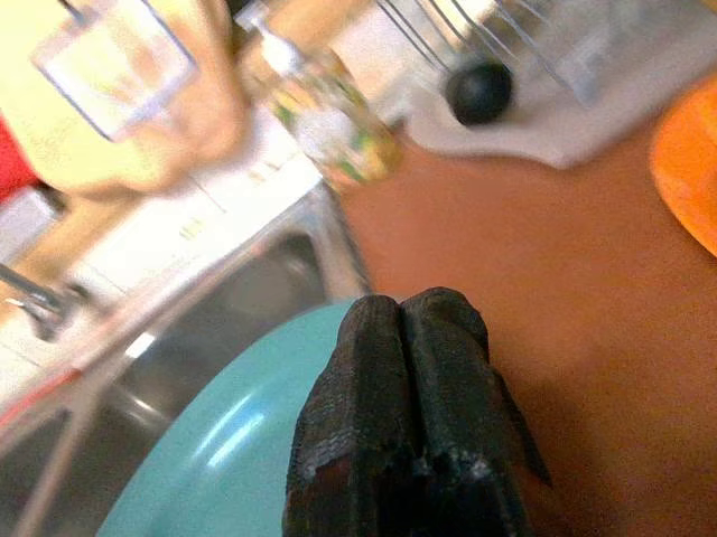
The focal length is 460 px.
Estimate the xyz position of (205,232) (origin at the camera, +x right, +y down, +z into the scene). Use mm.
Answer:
(-197, -43, 585)

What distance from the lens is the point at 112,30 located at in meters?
0.436

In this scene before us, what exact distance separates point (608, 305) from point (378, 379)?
15.7 centimetres

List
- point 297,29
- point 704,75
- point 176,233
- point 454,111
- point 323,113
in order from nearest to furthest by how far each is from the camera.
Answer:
1. point 704,75
2. point 454,111
3. point 323,113
4. point 297,29
5. point 176,233

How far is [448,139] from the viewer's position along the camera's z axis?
34.6 centimetres

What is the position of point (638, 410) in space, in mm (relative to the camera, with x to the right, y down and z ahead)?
(95, 49, 151)

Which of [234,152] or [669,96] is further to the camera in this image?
[234,152]

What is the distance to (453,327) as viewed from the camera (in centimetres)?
7.9

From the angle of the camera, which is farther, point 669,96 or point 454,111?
point 454,111

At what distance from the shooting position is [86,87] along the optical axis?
44.8cm

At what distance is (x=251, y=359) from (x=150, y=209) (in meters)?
0.377

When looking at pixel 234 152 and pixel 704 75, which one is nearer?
pixel 704 75

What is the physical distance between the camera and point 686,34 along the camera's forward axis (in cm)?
25.7

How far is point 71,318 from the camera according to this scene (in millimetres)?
613

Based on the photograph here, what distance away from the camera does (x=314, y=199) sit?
0.492 meters

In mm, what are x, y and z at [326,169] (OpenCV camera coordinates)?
(-30, -95, 445)

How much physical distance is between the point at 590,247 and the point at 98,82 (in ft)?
1.556

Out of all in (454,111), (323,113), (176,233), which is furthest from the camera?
(176,233)

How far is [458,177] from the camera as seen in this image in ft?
1.117

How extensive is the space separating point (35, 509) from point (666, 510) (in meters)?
0.500

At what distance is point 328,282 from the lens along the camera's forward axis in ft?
1.143

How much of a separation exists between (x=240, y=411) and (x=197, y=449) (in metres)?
0.034

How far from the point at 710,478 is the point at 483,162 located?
24.4 cm
